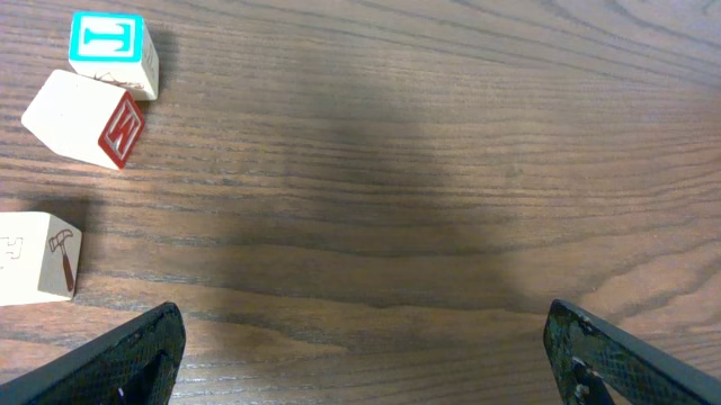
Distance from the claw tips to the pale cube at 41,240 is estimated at 128 mm.
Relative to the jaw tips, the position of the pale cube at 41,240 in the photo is higher.
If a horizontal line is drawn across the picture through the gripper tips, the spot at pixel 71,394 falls below it.
